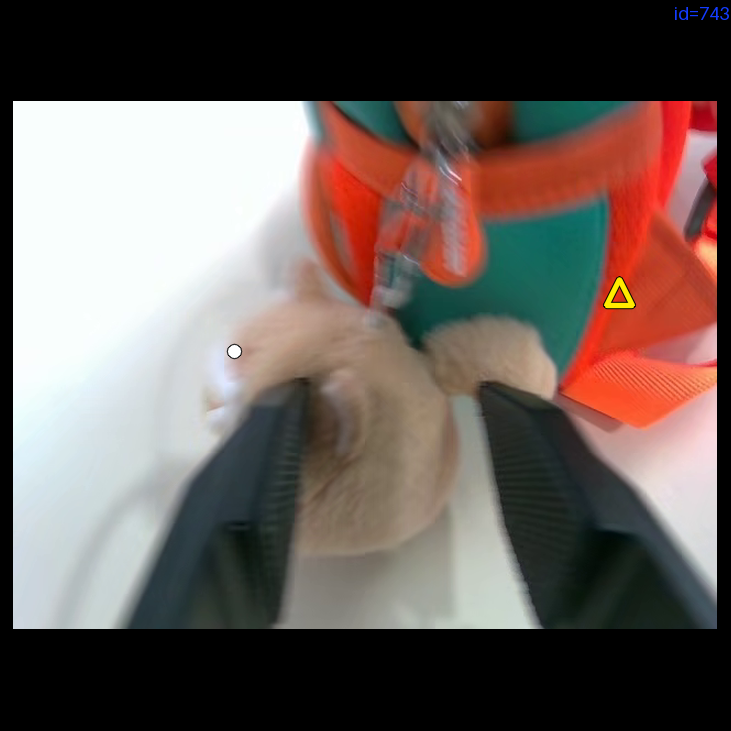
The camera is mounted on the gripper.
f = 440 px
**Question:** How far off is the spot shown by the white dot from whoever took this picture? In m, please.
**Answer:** About 0.105 meters

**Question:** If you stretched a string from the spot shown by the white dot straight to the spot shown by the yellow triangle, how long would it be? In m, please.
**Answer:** About 0.100 meters

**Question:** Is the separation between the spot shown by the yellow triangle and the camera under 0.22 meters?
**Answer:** Yes

